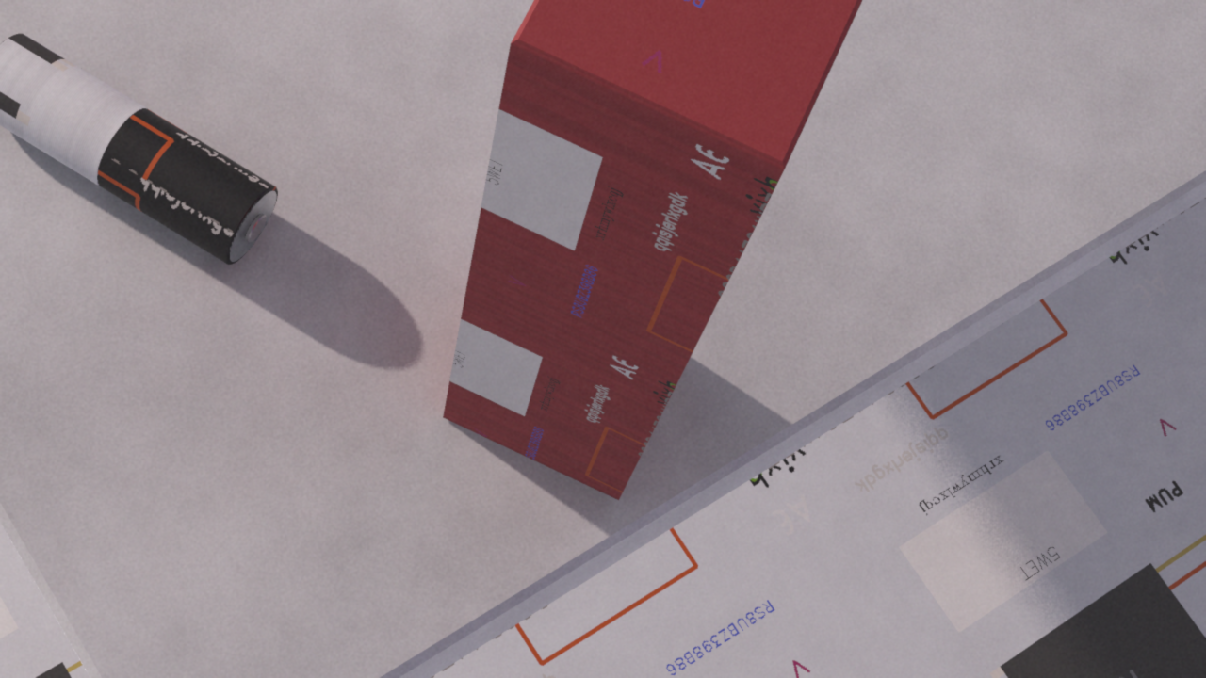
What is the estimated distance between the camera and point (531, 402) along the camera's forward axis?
424 mm

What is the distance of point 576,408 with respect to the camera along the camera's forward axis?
1.363ft

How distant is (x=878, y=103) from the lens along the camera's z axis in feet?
1.648

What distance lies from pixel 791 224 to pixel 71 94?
0.173 meters

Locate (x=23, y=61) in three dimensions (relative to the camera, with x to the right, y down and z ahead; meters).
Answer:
(-0.132, -0.063, 0.453)

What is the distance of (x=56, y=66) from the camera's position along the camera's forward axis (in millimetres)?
455

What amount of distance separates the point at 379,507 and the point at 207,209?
0.077m

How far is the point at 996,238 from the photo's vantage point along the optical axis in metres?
0.493

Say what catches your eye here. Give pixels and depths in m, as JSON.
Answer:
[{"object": "battery", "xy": [131, 151], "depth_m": 0.449}]

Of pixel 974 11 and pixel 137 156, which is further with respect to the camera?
pixel 974 11

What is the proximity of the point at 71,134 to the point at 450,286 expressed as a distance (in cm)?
9.3

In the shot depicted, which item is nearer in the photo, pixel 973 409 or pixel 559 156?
pixel 559 156

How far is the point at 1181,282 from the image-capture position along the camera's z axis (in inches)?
51.05

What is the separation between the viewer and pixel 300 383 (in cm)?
45.6

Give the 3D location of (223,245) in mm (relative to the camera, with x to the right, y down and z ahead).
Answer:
(-85, -21, 449)

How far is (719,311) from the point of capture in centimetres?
47.6

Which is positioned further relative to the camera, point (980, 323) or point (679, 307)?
point (980, 323)

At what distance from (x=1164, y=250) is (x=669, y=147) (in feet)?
3.491
